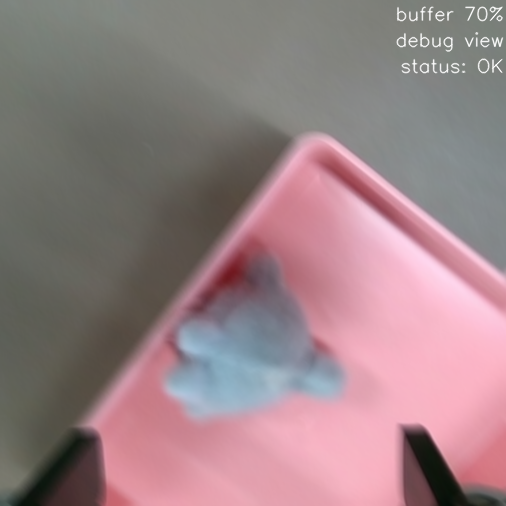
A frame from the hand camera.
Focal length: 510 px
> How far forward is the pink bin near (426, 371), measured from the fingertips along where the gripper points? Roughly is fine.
About 0.19 metres.
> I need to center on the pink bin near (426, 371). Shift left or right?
Right.
